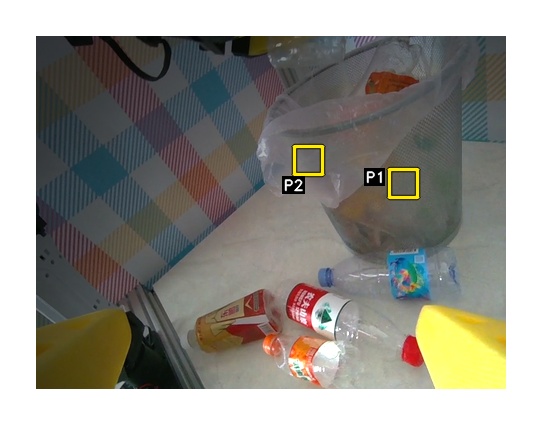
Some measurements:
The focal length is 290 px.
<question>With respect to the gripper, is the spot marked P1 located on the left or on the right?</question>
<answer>right</answer>
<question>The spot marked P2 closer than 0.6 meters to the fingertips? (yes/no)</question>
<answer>yes</answer>
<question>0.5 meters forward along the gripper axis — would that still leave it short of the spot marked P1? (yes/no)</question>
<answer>no</answer>
